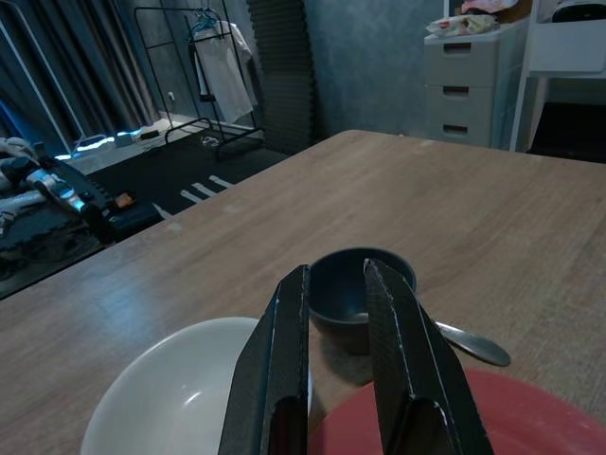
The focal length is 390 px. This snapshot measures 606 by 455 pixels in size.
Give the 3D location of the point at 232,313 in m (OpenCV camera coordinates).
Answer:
(-0.079, 0.093, 0.414)

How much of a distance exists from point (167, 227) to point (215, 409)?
1.227ft

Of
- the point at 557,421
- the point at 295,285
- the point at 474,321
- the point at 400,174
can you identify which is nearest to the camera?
the point at 295,285

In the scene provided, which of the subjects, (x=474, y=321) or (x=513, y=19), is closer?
(x=474, y=321)

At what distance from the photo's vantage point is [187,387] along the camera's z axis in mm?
318

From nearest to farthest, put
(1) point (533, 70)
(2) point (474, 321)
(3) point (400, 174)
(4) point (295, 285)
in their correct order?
(4) point (295, 285)
(2) point (474, 321)
(3) point (400, 174)
(1) point (533, 70)

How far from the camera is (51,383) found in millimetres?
372

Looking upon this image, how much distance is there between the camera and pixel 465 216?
495 millimetres

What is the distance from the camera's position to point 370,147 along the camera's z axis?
2.477 ft

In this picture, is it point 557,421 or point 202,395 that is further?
point 202,395

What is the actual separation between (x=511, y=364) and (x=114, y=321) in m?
0.407

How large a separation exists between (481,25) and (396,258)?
46.73 inches

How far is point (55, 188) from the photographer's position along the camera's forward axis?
4.251 feet

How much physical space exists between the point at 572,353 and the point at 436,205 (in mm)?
263

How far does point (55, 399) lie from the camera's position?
35.4 centimetres

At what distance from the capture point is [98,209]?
1.233 metres

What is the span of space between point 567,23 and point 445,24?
344 mm

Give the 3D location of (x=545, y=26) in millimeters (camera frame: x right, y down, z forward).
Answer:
(702, -586, 1103)

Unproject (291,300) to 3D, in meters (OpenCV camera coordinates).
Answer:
(-0.003, 0.017, 0.087)

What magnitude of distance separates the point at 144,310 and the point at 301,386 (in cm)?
42.6

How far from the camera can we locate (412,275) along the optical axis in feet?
1.045

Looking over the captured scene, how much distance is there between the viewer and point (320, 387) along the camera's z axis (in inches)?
12.48

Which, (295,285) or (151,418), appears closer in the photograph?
(295,285)
